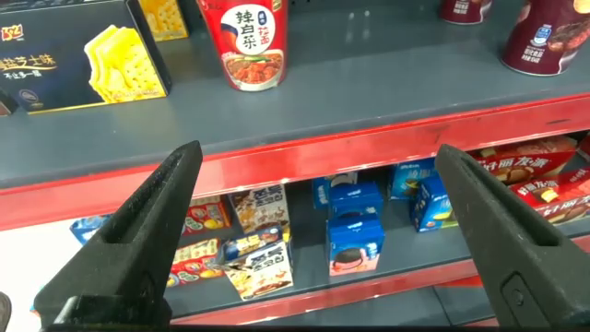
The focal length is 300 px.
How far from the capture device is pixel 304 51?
15.38 inches

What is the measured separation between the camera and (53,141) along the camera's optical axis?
0.983 feet

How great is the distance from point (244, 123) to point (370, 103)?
128mm

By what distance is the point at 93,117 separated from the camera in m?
0.322

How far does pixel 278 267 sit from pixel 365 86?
0.341 metres

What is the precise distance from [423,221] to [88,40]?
61.8 cm

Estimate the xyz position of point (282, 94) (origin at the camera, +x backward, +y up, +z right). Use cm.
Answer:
(-32.6, 8.2, -1.3)

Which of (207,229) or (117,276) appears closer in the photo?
(117,276)

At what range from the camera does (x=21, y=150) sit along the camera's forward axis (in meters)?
0.293

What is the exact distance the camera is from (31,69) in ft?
0.972

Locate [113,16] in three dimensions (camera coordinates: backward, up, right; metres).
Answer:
(-0.270, 0.139, -0.163)

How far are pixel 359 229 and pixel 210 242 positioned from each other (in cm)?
27.0

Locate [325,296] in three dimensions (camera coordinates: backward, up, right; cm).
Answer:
(-58.8, -24.5, 6.0)

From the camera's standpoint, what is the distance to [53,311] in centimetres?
6.0

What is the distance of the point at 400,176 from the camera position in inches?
25.83

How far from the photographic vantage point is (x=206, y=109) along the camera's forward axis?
0.318 metres

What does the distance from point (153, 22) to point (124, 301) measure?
45.0 cm

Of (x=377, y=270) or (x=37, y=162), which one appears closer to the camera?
(x=37, y=162)

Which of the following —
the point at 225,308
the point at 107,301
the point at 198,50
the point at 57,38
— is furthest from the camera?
the point at 225,308

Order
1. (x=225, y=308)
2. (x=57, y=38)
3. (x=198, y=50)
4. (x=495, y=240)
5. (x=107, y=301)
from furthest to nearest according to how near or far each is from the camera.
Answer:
(x=225, y=308)
(x=198, y=50)
(x=57, y=38)
(x=495, y=240)
(x=107, y=301)

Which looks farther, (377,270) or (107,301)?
(377,270)

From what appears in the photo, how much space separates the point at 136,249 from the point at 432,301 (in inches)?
36.47

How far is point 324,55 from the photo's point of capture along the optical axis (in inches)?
14.97
